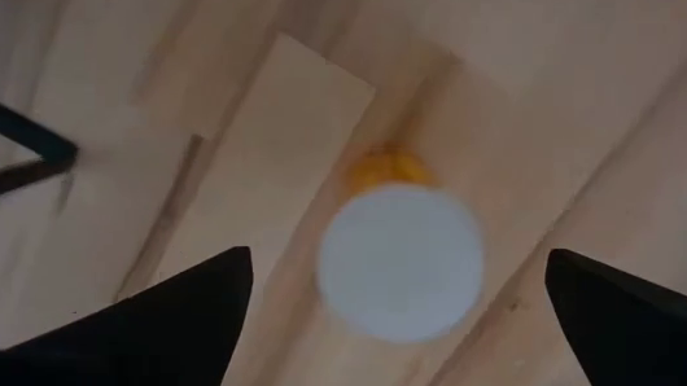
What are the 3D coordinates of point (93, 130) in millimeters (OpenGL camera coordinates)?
(-99, 25, -172)

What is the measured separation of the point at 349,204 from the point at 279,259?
0.087 m

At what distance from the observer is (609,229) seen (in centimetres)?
17.4

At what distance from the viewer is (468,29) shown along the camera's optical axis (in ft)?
0.501

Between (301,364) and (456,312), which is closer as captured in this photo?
(456,312)

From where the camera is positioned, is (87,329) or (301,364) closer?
(87,329)

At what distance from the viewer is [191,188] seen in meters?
0.177

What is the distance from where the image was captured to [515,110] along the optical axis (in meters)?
0.161

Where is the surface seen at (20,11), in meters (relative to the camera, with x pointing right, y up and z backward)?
(-0.117, 0.066, -0.160)

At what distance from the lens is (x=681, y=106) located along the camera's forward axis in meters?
0.156

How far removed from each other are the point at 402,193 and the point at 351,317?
0.038 m

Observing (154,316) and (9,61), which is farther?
(9,61)

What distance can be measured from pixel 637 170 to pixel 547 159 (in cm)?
3.8

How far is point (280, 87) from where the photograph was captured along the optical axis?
163mm

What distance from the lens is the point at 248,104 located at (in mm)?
166

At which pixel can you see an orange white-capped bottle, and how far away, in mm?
[398, 258], 110 mm

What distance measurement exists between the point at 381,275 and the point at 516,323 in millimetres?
113

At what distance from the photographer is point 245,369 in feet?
0.672
